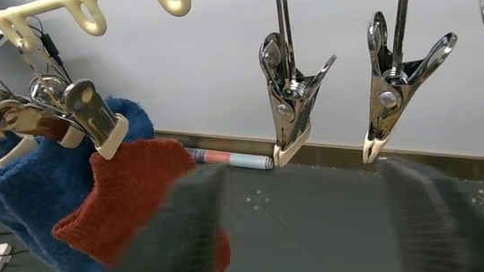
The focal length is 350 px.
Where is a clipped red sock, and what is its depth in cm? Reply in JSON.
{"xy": [133, 183], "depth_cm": 19.7}
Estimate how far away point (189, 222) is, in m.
0.07
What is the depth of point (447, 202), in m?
0.07
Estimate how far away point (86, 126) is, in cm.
16.5
